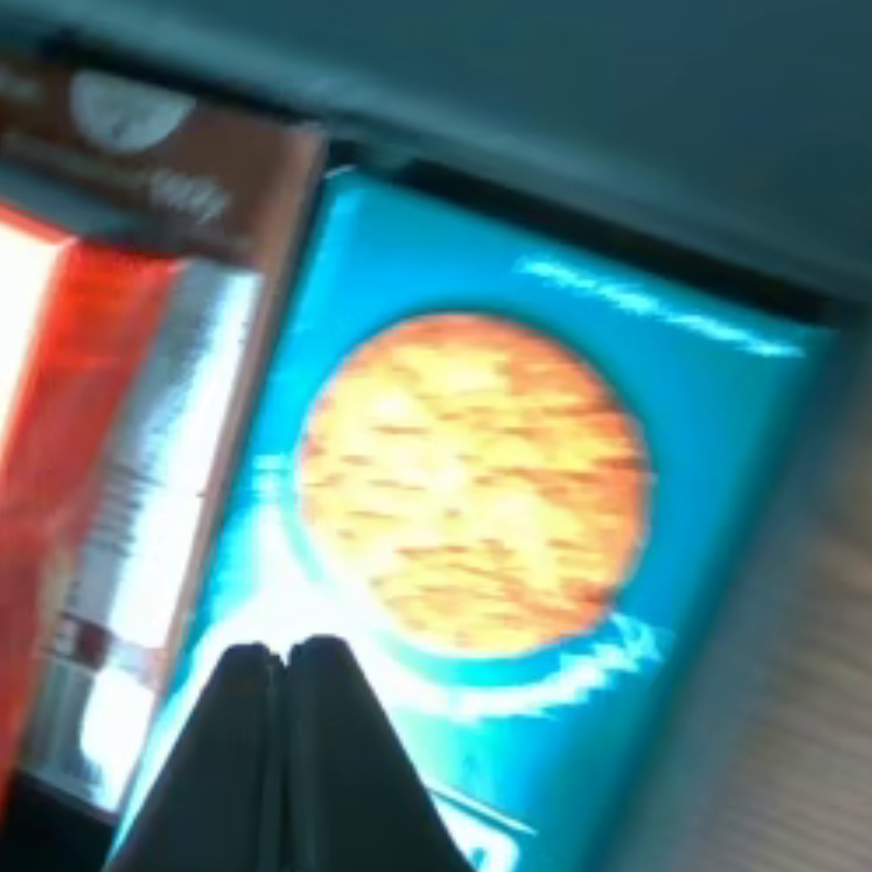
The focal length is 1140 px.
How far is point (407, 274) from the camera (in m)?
0.19
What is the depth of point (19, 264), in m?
0.18
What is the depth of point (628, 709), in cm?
17.5
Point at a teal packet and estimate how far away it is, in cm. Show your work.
Pixel: (527, 407)
Opposite edges: (232, 497), (689, 644)
Span in the image = √((689 - 232)² + (644 - 497)²) = 480 px
True span ≈ 7.6 cm
Depth = focal length · true span / span in the image = 1140 · 7.6 / 480 = 18.1 cm
